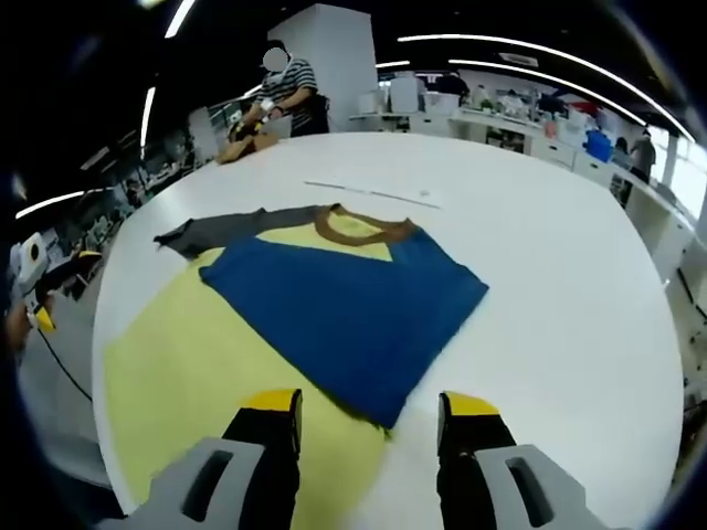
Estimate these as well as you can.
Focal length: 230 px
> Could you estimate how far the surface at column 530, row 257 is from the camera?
Its depth is about 221 millimetres.
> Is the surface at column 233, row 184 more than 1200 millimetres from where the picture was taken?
No
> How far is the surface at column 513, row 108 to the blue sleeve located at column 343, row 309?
Around 5731 millimetres, point to point.
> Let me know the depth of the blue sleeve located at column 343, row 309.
The camera is 191 millimetres from the blue sleeve located at column 343, row 309.
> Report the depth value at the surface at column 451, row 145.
The depth is 629 millimetres.
